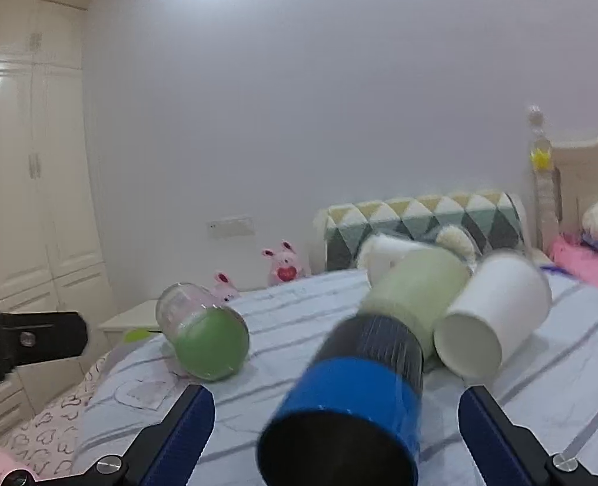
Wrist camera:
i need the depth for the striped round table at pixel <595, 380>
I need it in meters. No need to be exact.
0.16 meters
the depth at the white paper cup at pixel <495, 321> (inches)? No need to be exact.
8 inches
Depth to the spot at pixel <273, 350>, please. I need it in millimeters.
327 millimeters
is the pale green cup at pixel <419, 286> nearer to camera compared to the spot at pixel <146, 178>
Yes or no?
yes
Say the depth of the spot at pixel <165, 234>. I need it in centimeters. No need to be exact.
177 centimeters
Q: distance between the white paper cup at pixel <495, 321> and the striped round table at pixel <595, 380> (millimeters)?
83 millimeters
